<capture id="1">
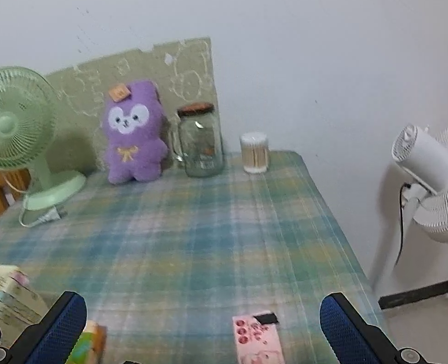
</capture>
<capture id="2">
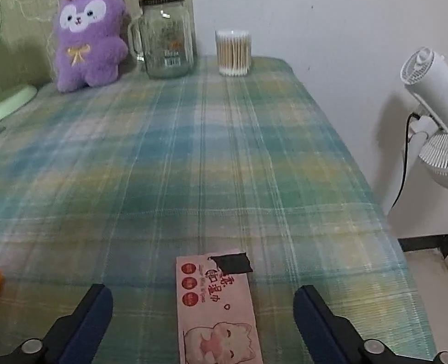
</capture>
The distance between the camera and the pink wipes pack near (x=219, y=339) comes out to 122 millimeters.
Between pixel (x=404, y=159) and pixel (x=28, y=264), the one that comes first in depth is pixel (x=28, y=264).
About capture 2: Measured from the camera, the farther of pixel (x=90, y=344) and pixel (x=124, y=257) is pixel (x=124, y=257).
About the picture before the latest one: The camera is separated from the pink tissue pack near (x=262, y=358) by 209 millimeters.
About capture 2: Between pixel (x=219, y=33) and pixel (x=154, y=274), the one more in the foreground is pixel (x=154, y=274).
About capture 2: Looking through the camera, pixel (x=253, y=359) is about 114 millimeters away.
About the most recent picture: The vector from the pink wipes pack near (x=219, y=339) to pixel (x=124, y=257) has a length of 83 millimeters.
